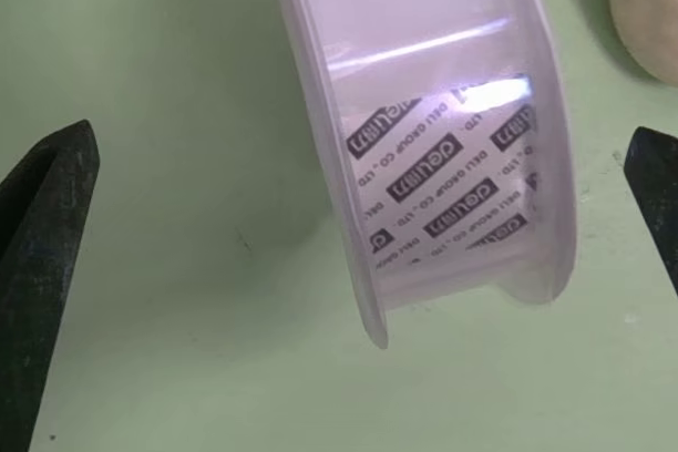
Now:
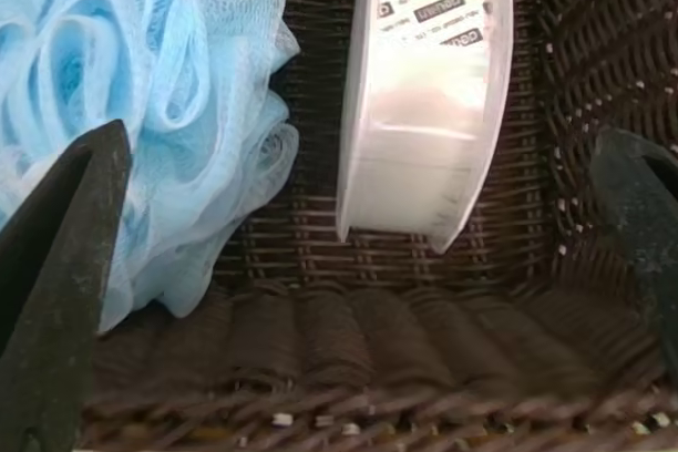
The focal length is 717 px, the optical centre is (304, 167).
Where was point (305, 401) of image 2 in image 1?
out of view
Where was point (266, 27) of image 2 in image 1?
out of view
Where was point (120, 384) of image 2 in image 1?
out of view
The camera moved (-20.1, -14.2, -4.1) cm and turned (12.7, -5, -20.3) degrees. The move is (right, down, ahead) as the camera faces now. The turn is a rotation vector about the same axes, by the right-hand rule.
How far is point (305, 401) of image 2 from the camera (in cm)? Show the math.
Same point in image 1: out of view, so can't triangulate
Depth by eye ≈ 18.0 cm
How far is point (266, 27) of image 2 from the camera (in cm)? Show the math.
Same point in image 1: out of view, so can't triangulate
Depth by eye ≈ 21.2 cm
